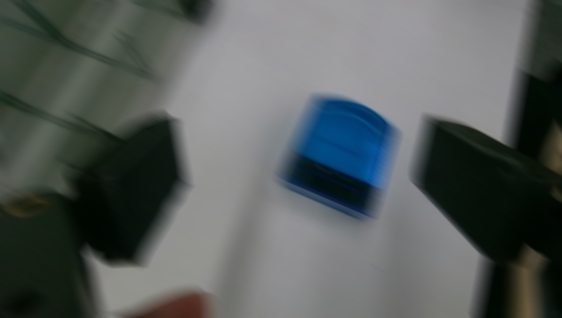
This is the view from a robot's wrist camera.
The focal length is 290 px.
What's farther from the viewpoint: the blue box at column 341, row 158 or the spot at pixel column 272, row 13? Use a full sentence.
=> Looking at the blue box at column 341, row 158 and the spot at pixel column 272, row 13, the one further back is the spot at pixel column 272, row 13.
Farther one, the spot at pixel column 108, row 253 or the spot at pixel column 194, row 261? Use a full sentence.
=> Of the spot at pixel column 108, row 253 and the spot at pixel column 194, row 261, the one sitting further away is the spot at pixel column 194, row 261.
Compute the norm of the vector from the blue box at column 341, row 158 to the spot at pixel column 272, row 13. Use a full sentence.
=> A string stretched from the blue box at column 341, row 158 to the spot at pixel column 272, row 13 would measure 11.7 cm.
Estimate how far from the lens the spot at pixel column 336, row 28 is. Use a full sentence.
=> The depth at the spot at pixel column 336, row 28 is 20.0 cm.
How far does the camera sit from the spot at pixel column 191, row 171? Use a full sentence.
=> The camera's distance to the spot at pixel column 191, row 171 comes out to 17.2 cm.
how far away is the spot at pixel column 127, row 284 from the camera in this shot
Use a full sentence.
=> The distance from the camera to the spot at pixel column 127, row 284 is 15.5 cm.
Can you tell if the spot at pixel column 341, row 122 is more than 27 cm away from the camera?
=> No
